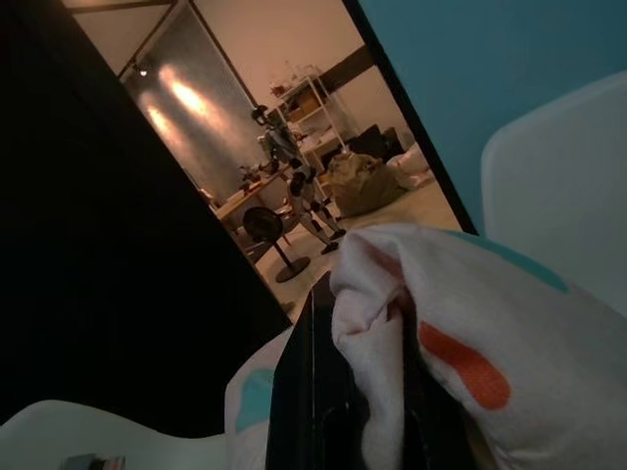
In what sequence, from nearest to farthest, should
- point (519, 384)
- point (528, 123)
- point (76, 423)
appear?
1. point (519, 384)
2. point (528, 123)
3. point (76, 423)

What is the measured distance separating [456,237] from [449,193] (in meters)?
0.738

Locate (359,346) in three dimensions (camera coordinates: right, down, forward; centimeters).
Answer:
(0.7, 2.0, 6.8)

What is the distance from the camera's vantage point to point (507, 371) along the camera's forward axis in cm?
6.1

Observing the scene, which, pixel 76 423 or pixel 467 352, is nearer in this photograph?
pixel 467 352

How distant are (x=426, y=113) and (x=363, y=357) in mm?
732

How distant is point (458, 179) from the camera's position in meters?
0.746

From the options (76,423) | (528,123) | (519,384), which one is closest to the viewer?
(519,384)

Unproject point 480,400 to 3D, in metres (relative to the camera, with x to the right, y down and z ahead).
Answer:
(0.026, 0.027, 0.062)

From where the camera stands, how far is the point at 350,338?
0.230 feet

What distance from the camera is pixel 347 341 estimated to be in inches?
2.76

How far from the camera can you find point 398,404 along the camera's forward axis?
0.062 meters

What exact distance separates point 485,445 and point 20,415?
1.078 metres

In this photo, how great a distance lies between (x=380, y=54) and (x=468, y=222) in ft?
1.181

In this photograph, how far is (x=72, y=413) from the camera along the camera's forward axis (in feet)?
2.907

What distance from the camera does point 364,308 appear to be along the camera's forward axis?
7.3 centimetres

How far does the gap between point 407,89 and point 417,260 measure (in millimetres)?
722

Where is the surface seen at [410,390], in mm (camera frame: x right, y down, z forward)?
(16, 26, 65)

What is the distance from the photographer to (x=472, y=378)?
6.3cm

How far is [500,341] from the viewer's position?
6.2 cm

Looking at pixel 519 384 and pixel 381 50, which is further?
pixel 381 50

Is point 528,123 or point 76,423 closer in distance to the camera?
point 528,123

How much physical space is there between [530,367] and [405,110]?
75.8 centimetres
